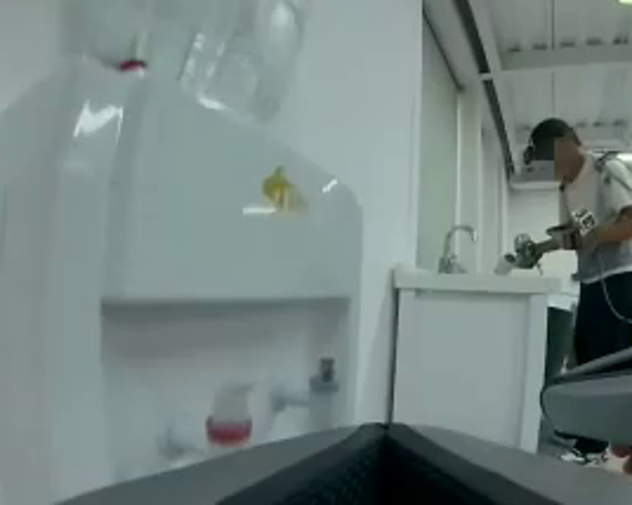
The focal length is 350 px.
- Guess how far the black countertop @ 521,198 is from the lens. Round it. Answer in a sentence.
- This image doesn't seem to have a black countertop in it.
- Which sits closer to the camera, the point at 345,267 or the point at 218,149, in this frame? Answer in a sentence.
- The point at 218,149 is closest.
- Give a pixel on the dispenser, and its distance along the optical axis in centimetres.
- 220,256, 20 centimeters
